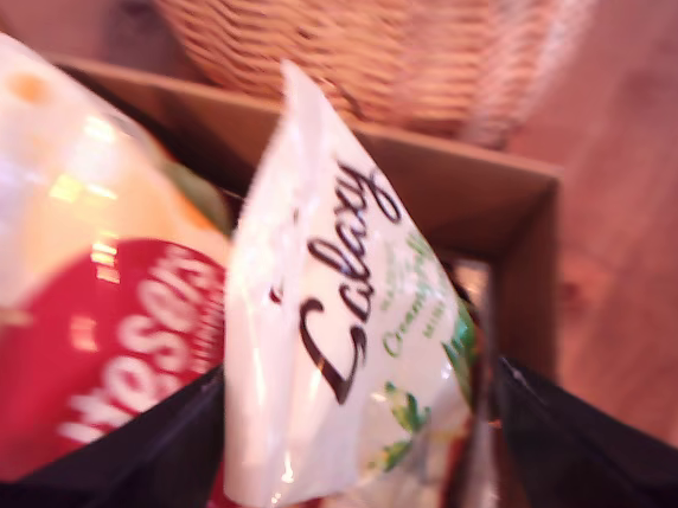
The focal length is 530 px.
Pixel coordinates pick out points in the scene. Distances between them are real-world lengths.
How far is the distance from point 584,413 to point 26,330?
12.5 cm

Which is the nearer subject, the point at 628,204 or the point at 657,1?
the point at 628,204

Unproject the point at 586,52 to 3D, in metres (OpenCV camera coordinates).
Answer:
(0.153, -0.125, 0.333)

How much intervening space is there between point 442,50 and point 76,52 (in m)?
0.21

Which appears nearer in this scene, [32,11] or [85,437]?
[85,437]

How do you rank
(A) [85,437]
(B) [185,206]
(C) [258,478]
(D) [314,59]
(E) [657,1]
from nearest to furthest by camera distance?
(C) [258,478]
(A) [85,437]
(B) [185,206]
(D) [314,59]
(E) [657,1]

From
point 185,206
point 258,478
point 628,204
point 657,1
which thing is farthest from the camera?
point 657,1

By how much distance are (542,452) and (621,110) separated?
269mm

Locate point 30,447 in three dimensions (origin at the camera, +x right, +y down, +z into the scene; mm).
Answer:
(-71, 44, 124)

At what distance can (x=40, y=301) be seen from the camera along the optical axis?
0.438 feet

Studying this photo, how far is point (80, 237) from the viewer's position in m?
0.14

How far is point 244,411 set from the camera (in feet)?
0.34

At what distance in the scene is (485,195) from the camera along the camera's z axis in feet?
0.73

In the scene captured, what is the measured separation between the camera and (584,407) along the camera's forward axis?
0.10 metres

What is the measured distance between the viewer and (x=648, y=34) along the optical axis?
0.35 m

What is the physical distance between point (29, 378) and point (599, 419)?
12.4 cm

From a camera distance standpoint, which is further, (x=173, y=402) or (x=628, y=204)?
(x=628, y=204)

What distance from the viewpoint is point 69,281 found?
0.451 ft

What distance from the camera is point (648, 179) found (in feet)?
0.94

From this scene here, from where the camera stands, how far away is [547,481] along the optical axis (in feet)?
0.34

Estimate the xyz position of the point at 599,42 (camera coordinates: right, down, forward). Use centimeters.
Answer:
(16.4, -13.4, 33.9)

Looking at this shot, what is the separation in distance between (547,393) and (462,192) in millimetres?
127

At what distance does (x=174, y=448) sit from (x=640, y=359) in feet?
0.70
